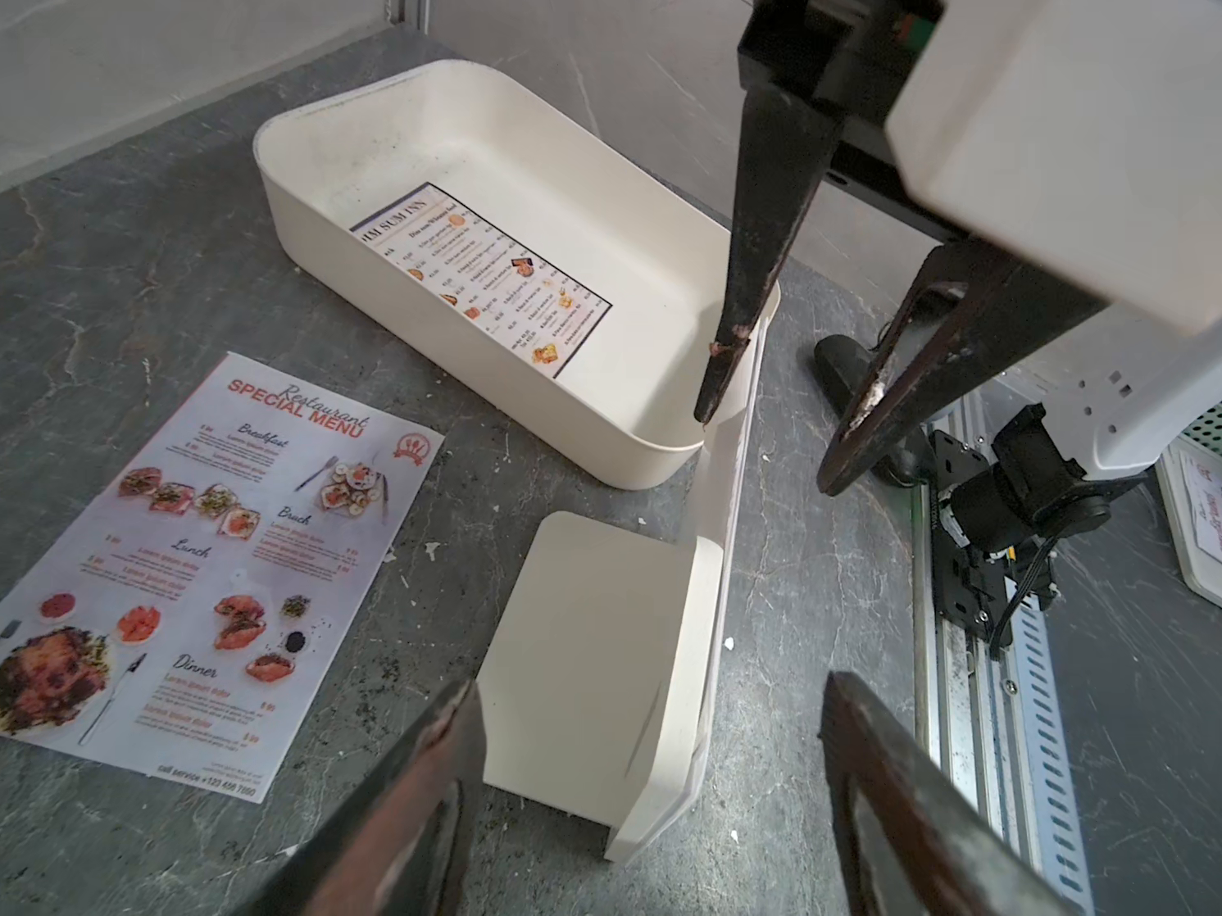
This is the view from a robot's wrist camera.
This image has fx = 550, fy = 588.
What's the SPECIAL MENU sheet at [153, 655]'s width? 0.143 m
